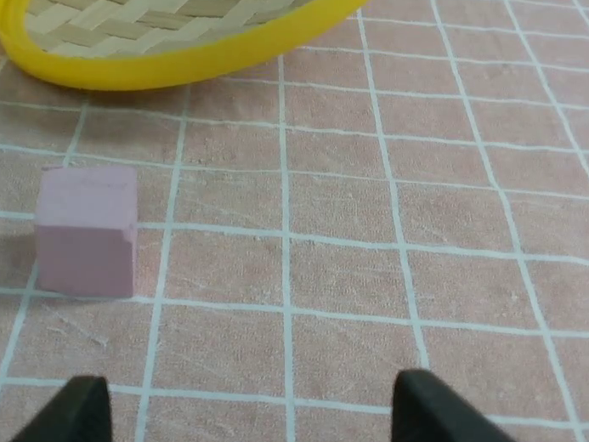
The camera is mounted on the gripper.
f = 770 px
### Give me the range from the camera to the spot at pixel [269, 276]. Report lengths in millimeters.
Approx. 299 mm

### ok so the spot at pixel [351, 118] and the pink cube at [86, 233], which one is further away from the camera in this shot
The spot at pixel [351, 118]

### How much deeper does the spot at pixel [193, 197] sit in the image than the spot at pixel [54, 279], in millimeters?
Approx. 51 mm

### How far from the camera would you say the spot at pixel [14, 341] is, in millimeters?
Approx. 261 mm

